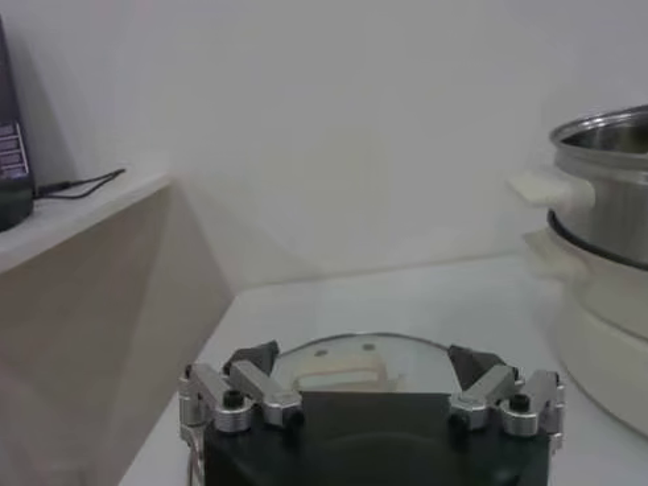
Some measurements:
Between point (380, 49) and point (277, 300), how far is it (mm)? 384 mm.
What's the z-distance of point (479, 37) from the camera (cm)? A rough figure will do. 55 cm.
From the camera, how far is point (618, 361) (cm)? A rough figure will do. 31 cm.
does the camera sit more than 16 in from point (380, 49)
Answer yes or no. Yes.
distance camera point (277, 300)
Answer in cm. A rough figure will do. 66 cm.
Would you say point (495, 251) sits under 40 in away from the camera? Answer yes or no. Yes.
